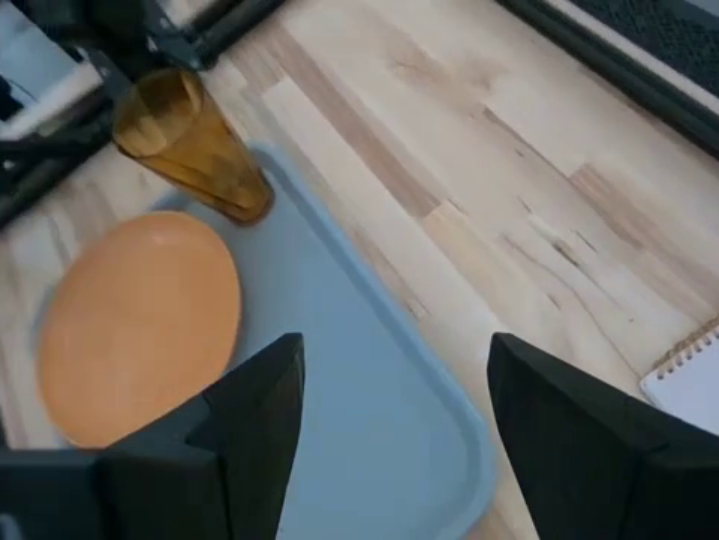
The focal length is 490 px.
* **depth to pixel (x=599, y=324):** 39.8 cm
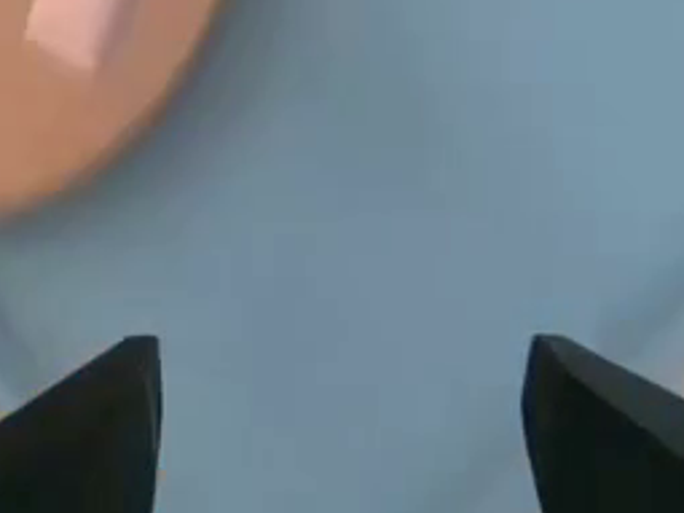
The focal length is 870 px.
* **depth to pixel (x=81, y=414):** 8.0 cm
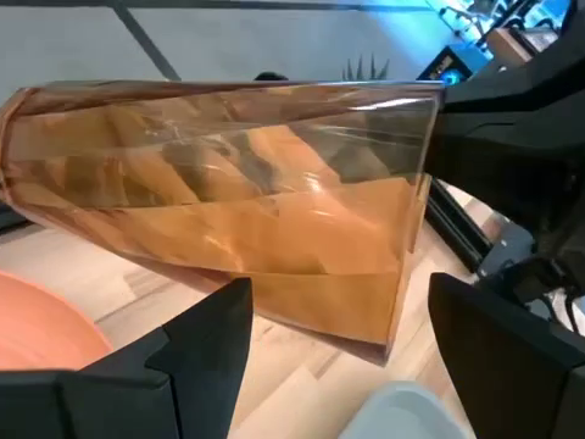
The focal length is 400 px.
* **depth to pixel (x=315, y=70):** 242.3 cm
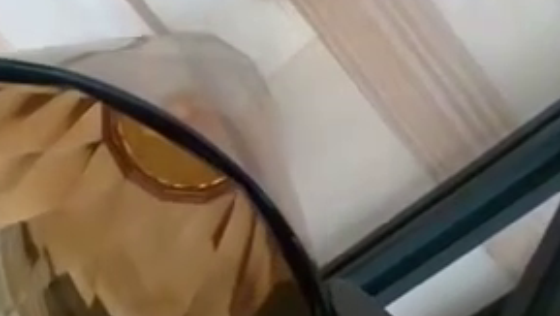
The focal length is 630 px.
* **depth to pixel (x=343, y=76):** 23.6 cm
